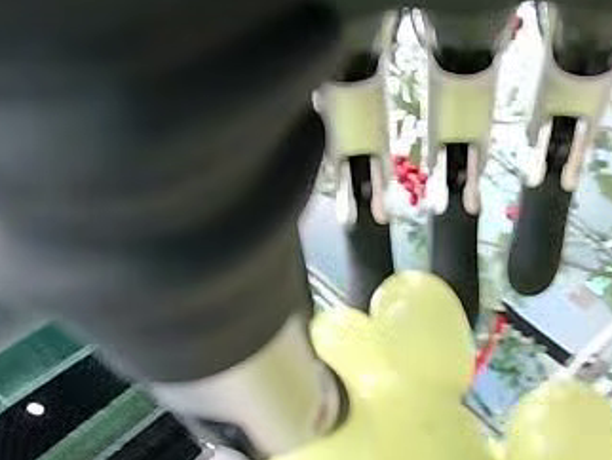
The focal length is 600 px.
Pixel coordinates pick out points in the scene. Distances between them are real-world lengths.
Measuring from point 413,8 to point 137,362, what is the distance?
0.051 m

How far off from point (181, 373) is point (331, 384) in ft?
0.096

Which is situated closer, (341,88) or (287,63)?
(287,63)

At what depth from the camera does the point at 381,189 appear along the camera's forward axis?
153 mm

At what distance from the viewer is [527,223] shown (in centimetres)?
15.3

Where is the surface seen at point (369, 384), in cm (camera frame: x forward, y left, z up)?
(11.2, -1.2, -2.9)

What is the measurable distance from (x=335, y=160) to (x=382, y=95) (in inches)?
0.71

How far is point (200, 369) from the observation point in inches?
2.88

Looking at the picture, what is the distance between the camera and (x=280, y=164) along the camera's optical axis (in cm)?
6.4

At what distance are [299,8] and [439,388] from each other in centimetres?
8.0

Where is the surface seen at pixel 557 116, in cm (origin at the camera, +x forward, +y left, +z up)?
(13.1, -5.4, 2.4)

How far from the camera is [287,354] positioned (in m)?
0.081

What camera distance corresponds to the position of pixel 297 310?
80mm

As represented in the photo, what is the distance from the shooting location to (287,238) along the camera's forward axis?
6.9 cm

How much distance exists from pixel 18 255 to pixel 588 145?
119mm

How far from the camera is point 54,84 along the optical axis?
0.051 metres

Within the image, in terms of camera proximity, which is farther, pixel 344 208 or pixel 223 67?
pixel 344 208

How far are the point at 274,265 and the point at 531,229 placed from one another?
10.6cm

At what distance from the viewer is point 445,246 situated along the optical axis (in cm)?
16.9

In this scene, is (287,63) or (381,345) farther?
(381,345)

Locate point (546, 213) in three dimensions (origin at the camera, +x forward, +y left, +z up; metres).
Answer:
(0.148, -0.060, 0.004)
